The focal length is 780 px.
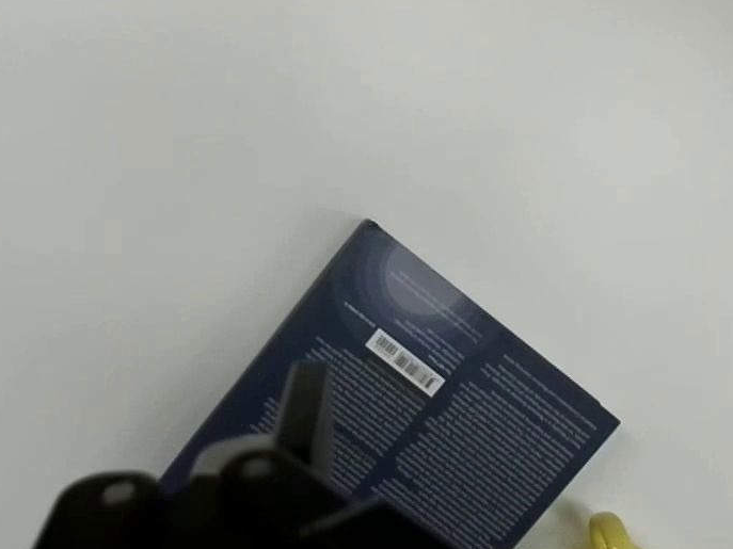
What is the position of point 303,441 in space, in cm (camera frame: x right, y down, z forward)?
(-1.0, 2.7, 12.5)

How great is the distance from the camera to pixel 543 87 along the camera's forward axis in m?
0.520

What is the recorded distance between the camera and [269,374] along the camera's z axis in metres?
0.495

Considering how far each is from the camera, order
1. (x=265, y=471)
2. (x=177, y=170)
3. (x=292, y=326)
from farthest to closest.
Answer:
(x=177, y=170) → (x=292, y=326) → (x=265, y=471)

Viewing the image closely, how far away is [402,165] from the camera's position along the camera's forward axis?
20.68 inches

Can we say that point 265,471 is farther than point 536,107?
No

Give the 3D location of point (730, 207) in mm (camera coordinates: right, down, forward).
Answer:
(248, -46, 525)

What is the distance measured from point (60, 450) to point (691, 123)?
1.590ft

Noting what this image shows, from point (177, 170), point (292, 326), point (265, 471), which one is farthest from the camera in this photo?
point (177, 170)

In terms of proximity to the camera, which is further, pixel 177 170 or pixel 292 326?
pixel 177 170

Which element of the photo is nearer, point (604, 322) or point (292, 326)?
point (292, 326)

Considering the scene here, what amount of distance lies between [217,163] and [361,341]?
15.4 cm

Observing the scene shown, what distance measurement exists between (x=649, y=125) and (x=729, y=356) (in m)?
0.170

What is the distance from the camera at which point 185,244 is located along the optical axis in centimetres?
53.2

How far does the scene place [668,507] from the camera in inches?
21.39

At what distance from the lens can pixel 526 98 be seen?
1.709ft

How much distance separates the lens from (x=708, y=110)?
0.520 m

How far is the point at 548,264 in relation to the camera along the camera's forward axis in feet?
1.739

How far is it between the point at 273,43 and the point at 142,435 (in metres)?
0.280

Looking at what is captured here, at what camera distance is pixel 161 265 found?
1.748 ft

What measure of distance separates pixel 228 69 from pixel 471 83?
15.9 centimetres

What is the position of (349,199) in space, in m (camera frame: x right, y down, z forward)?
(-0.011, -0.050, 0.527)

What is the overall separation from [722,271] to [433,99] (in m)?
0.230
